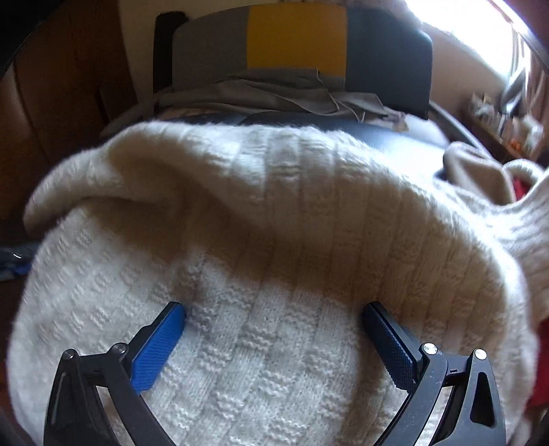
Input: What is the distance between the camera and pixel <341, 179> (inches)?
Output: about 3.4in
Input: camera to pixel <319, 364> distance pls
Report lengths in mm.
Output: about 84mm
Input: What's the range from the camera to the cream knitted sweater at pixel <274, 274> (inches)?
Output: about 4.2in
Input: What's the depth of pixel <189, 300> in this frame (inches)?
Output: about 4.1in
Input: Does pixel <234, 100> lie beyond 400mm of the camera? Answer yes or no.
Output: yes
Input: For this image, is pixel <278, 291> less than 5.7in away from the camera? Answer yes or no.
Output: yes
